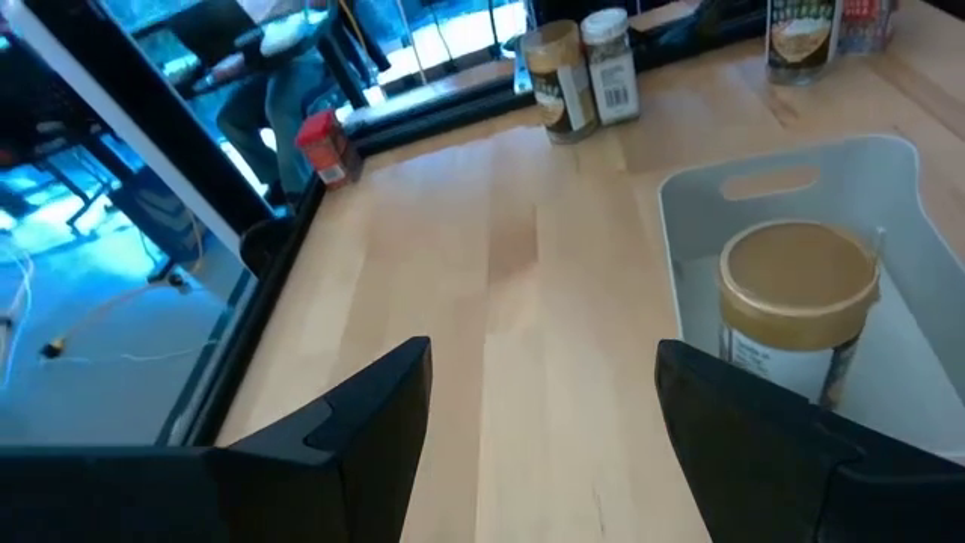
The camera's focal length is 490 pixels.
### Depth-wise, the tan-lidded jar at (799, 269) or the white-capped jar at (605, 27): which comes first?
the tan-lidded jar

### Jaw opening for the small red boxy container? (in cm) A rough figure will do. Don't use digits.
six centimetres

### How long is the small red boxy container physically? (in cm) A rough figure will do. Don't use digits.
ten centimetres

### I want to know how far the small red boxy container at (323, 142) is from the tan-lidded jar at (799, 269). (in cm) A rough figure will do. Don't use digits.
fifty-five centimetres

